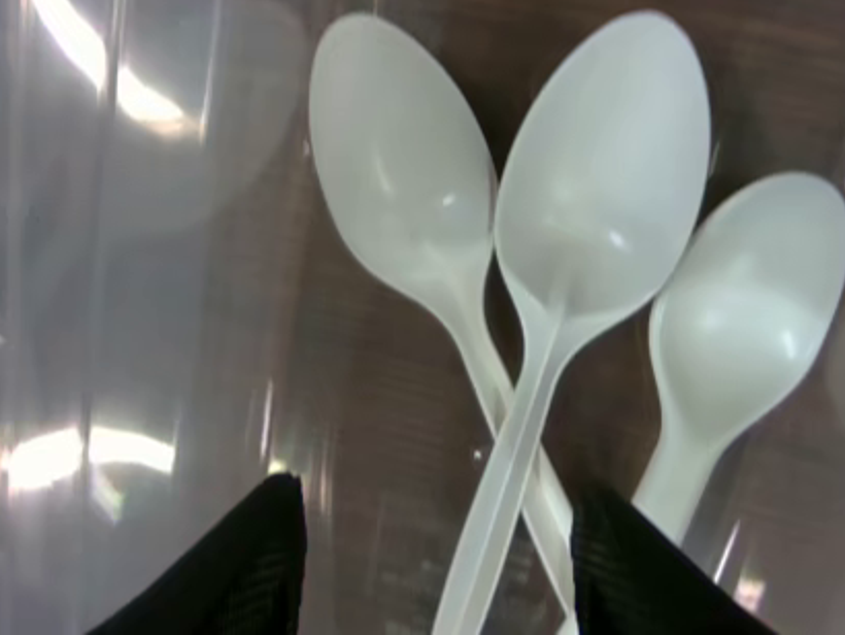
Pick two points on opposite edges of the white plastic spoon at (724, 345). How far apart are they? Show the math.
Physical span ~ 3.2 cm
Opposite edges: (657, 304), (792, 387)
Apparent span = sqrt((792 - 657)**2 + (387 - 304)**2) = 158 px
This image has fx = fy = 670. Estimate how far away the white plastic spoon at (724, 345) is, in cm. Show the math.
Depth = focal length * physical span / apparent span = 670 * 3.2 / 158 = 13.6 cm
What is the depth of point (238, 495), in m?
0.177
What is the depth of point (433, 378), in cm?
16.1
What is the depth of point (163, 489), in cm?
18.0
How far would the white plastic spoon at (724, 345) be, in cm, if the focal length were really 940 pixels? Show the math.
Depth = focal length * physical span / apparent span = 940 * 3.2 / 158 = 19.0 cm
